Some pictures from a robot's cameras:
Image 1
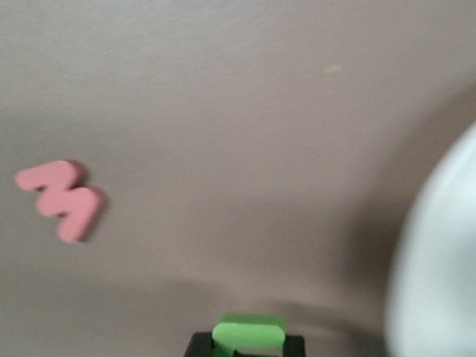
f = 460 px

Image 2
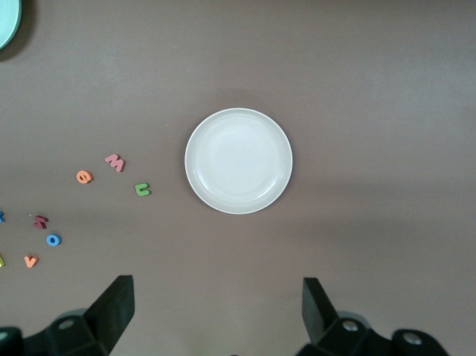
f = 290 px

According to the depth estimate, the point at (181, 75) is 20.7 inches from the camera.
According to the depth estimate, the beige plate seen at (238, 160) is 21.7 inches from the camera.
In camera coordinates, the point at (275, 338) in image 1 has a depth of 5.9 inches.
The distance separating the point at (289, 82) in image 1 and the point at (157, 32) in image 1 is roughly 2.3 inches.
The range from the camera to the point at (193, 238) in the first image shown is 7.8 inches.
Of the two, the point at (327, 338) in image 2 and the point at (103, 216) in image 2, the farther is the point at (103, 216) in image 2.
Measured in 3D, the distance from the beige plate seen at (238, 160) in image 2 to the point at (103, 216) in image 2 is 11.7 inches.
